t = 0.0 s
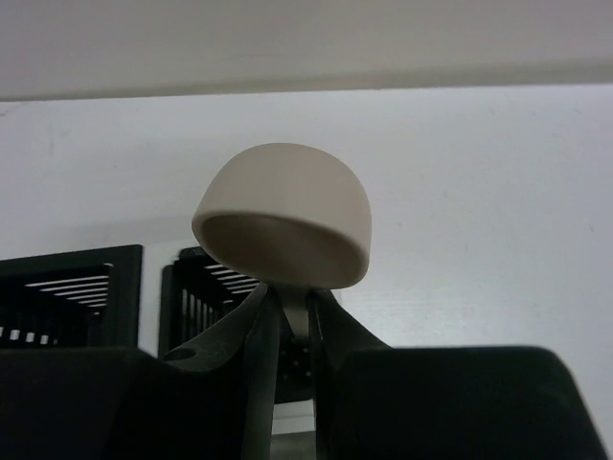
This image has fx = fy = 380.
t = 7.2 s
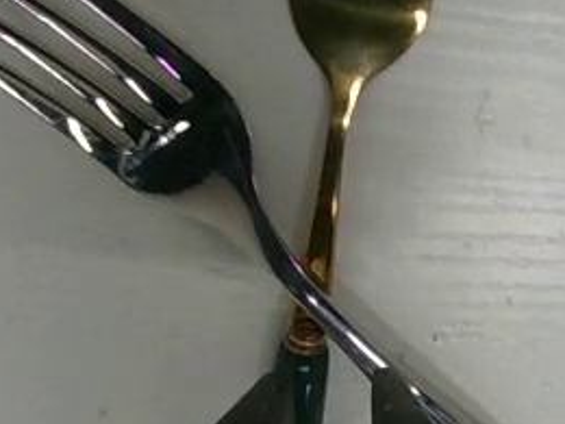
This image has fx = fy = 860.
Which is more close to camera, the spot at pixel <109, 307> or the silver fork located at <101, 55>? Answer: The silver fork located at <101, 55>
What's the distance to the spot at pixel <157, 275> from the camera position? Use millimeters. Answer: 169 mm
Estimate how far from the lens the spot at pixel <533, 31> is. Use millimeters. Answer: 144 mm
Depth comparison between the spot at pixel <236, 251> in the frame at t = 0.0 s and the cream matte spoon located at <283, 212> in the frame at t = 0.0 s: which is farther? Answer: The spot at pixel <236, 251> in the frame at t = 0.0 s
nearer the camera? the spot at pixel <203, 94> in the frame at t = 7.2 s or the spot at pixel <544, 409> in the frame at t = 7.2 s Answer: The spot at pixel <203, 94> in the frame at t = 7.2 s
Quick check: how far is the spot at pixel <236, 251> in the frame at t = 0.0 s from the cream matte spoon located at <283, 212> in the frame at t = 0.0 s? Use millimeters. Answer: 38 mm
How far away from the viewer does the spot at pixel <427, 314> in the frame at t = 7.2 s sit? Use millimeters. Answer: 170 mm
